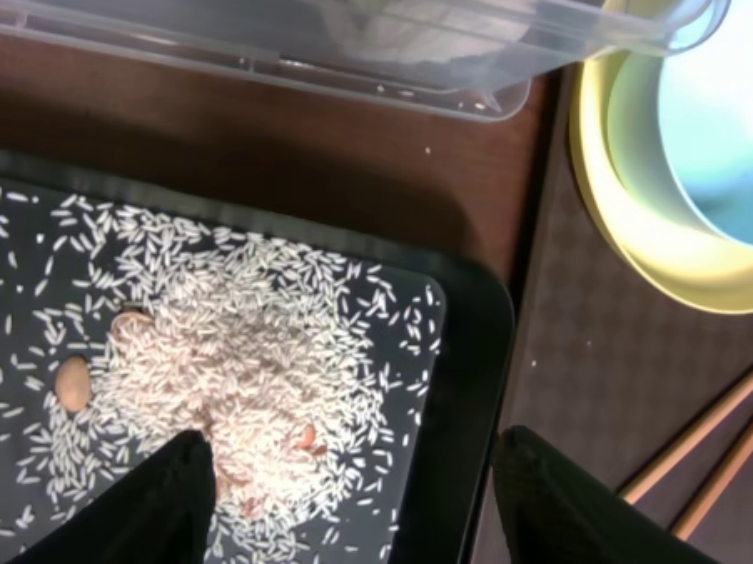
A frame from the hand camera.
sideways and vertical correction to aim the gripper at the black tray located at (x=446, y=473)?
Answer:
Roughly 0.043 meters to the right and 0.113 meters down.
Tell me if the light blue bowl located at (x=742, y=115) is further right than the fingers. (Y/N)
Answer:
Y
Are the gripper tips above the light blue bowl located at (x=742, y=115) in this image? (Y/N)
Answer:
N.
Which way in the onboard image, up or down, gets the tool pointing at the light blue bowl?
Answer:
In the picture, up.
